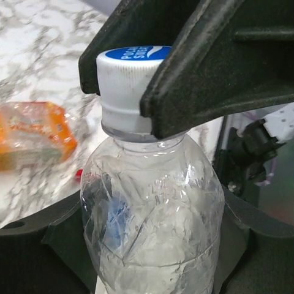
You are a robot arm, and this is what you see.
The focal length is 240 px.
camera to pixel <135, 283> distance pls
9 centimetres
Work out how far the blue-and-white cap at <130, 73> is from the camera's viewpoint.
7 centimetres
What depth would a depth sensor at the camera report for pixel <238, 47>?
7 centimetres
How far are the blue-and-white cap at <130, 73> and pixel <204, 226> from each other?
6 centimetres
Straight-line distance, pixel <99, 53> to pixel <71, 271>?
8 centimetres
So how far away from us is pixel <99, 53> in this picture?
8 centimetres
Would pixel <234, 47> be more than 3 centimetres from the camera in this shot?
yes
Need depth of pixel <71, 271> from the camera.
9 centimetres
